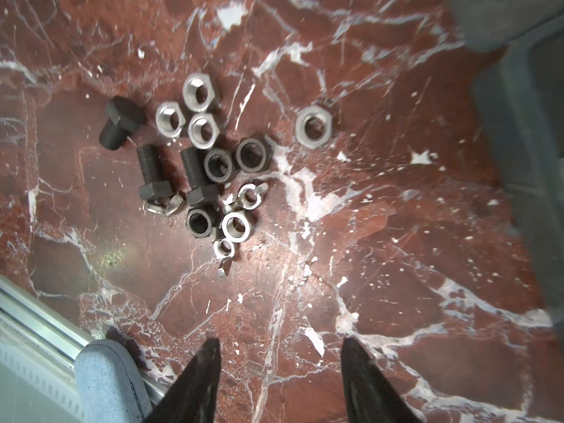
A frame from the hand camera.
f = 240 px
How far does the screws located at <153, 172> lie from the point of view of this shot? In mm, please.
about 190 millimetres

How far does pixel <159, 352> lie from the point of view of this shot? In mm, please.
about 252 millimetres

How far does the nuts located at <200, 92> lie from the point of view of this shot? In mm, please.
about 184 millimetres

How far does pixel <28, 105> lie from the point of view of this shot? In mm, please.
about 223 millimetres

How far does pixel <125, 81> lie from the point of view of this shot? In mm, please.
about 197 millimetres

How far does pixel <425, 119> lie from the point of view of this shot? In mm, please.
about 154 millimetres

Say the depth of pixel <66, 254>. In mm, please.
about 252 millimetres

